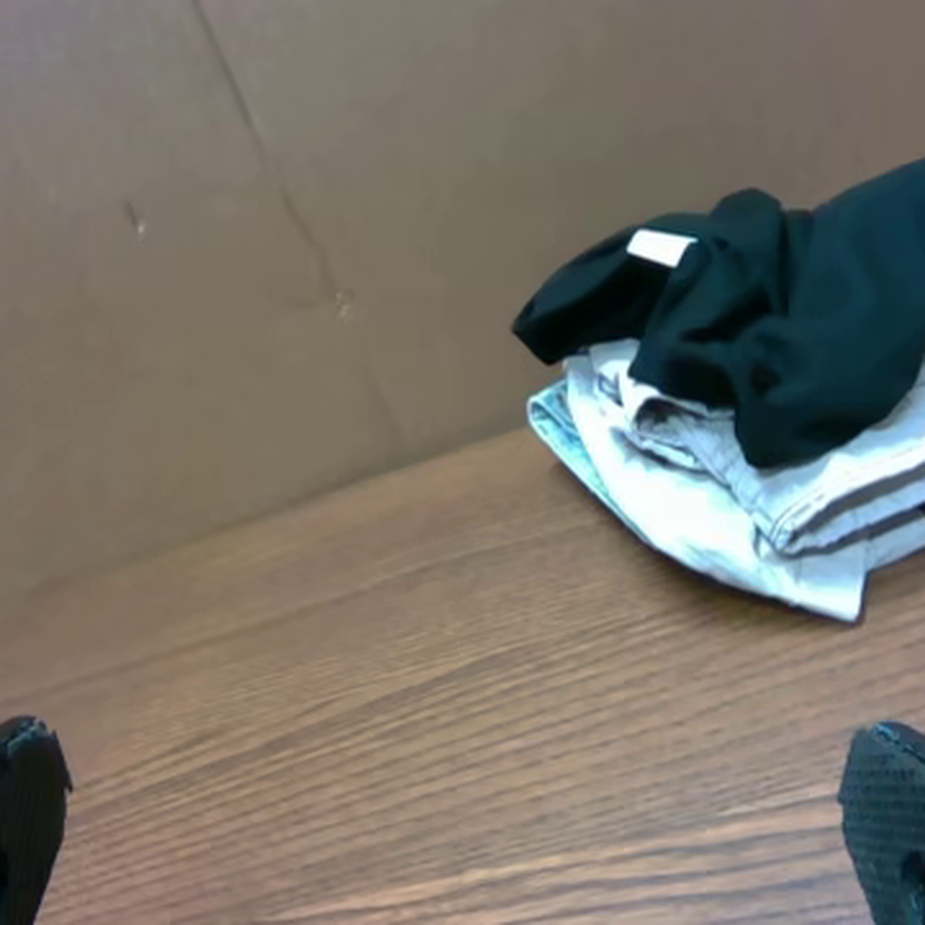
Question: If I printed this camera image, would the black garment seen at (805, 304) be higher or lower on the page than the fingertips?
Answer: higher

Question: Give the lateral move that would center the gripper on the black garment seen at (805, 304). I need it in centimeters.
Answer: 15.1 cm right

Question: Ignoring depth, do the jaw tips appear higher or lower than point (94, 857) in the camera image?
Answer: higher

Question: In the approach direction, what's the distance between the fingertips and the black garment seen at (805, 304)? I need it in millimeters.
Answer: 286 mm

